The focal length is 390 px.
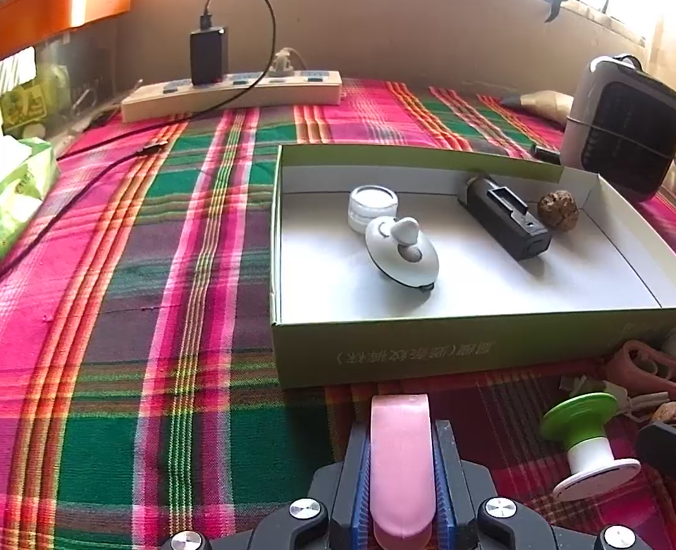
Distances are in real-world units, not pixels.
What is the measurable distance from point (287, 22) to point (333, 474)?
0.609 meters

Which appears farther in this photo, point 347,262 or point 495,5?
point 495,5

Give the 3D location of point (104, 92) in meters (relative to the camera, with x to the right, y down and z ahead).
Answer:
(-0.364, -0.289, 0.474)

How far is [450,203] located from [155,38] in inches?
21.33

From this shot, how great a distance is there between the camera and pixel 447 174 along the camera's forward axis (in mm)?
247

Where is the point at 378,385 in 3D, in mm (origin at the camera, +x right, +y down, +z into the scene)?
(15, 43, 146)

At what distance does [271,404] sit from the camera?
139 mm

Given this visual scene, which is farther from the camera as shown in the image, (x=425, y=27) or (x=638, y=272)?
(x=425, y=27)

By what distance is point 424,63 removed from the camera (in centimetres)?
55.4

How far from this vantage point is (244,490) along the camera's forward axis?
0.114 meters

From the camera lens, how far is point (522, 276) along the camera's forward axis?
0.200 m

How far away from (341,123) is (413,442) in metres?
0.316

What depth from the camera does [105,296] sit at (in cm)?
17.8

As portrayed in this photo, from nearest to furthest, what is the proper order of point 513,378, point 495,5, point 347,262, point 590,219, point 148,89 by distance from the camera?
point 513,378 < point 347,262 < point 590,219 < point 148,89 < point 495,5

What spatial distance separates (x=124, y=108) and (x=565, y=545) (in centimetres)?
49.9

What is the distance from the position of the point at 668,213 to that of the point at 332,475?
454 mm

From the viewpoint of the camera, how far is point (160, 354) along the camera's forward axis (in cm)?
15.4

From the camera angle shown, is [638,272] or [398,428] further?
[638,272]

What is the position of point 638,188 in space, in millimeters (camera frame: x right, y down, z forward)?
(284, -98, 292)

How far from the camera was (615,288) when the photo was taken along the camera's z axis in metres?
0.201

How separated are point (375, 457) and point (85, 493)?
11.1 centimetres

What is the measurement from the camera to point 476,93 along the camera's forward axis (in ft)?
1.910

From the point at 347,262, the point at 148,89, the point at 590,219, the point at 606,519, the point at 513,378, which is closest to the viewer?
the point at 606,519
